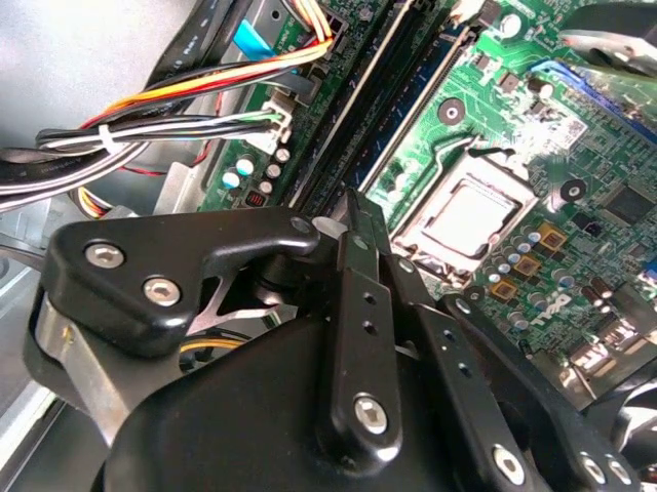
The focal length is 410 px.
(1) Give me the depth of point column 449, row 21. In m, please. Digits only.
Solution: 0.150
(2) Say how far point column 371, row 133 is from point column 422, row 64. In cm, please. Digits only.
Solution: 3.3
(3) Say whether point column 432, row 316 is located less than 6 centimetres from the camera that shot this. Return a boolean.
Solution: false
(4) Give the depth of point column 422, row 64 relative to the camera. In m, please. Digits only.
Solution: 0.160
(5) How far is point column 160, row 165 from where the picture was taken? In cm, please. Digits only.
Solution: 20.8
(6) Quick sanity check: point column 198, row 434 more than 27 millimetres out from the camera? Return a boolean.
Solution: true
